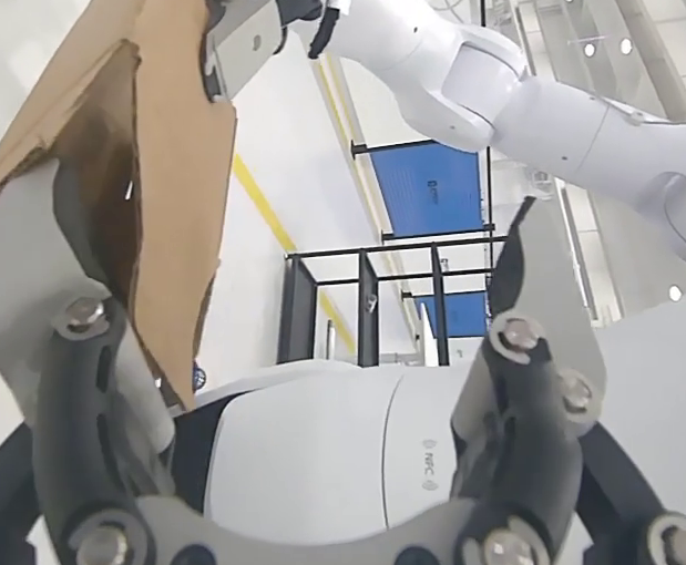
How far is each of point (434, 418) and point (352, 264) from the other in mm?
2599

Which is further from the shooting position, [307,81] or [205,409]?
[307,81]

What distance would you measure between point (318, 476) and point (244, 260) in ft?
5.79

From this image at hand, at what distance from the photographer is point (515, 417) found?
0.08 metres

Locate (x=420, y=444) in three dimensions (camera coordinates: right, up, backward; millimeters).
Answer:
(65, -135, -474)

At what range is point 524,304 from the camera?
97 mm

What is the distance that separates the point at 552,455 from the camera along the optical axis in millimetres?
77

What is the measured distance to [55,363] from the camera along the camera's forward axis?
3.15 inches

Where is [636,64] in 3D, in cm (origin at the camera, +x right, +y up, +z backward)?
(295.7, 215.8, -513.4)

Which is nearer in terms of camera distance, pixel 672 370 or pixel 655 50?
pixel 672 370

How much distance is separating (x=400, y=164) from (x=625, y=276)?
8.173 ft

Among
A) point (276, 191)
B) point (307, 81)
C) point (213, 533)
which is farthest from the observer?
point (307, 81)

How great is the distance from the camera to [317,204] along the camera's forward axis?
324.9 centimetres

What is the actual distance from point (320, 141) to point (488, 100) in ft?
10.13

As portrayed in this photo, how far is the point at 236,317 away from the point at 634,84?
4.94 m

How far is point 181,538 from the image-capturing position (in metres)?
0.06

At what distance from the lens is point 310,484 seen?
498 millimetres

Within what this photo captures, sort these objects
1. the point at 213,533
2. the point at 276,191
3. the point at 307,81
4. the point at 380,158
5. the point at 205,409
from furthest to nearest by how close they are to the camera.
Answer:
the point at 380,158, the point at 307,81, the point at 276,191, the point at 205,409, the point at 213,533

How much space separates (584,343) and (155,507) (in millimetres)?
71

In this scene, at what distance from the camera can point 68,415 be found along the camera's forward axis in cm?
7.6

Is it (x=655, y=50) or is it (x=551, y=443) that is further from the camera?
(x=655, y=50)

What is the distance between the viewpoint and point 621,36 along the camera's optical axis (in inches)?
205.28

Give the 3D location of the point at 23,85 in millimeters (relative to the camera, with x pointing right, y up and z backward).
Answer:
(-219, 133, -333)
